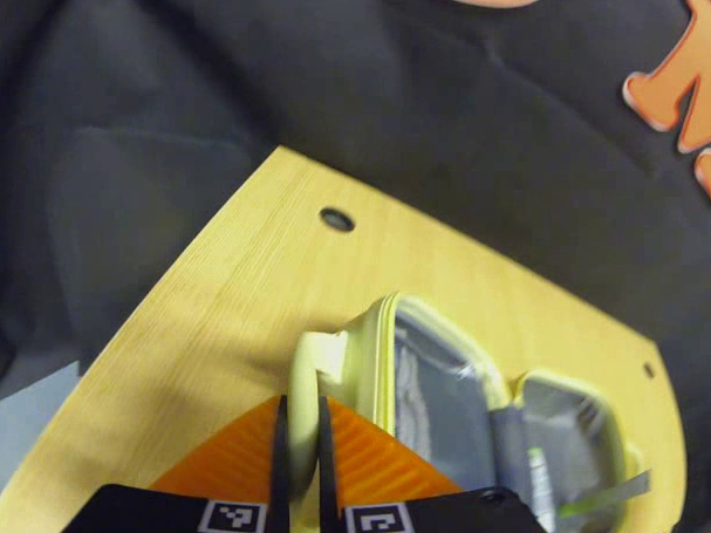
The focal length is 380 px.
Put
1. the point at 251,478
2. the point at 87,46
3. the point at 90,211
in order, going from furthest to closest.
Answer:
the point at 90,211 > the point at 87,46 > the point at 251,478

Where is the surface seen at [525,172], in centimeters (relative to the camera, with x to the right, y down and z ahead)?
(28.1, -16.6, 55.0)

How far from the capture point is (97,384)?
0.750 feet

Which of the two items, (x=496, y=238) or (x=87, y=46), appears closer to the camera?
(x=87, y=46)

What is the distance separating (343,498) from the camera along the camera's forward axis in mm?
78

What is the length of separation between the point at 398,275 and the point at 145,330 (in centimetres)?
35.0

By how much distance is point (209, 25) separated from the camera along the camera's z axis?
0.417 meters

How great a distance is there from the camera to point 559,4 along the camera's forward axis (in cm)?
32.8

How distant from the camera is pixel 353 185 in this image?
648 mm

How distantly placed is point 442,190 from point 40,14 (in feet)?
2.430

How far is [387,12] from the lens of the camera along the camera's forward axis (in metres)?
0.403

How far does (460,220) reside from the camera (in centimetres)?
65.7

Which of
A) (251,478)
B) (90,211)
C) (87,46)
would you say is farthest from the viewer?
(90,211)

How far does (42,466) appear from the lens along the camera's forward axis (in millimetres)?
155

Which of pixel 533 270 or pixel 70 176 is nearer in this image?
pixel 70 176

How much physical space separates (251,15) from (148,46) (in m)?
0.169

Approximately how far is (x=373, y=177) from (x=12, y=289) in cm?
71.5

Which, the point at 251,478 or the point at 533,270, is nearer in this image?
the point at 251,478

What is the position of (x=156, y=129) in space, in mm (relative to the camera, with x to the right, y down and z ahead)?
(-326, -258, 519)

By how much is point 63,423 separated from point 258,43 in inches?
23.03

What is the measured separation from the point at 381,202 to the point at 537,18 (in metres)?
0.440

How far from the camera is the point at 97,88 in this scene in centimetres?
41.6

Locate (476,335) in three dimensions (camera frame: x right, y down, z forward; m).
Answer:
(0.176, 0.114, 0.516)
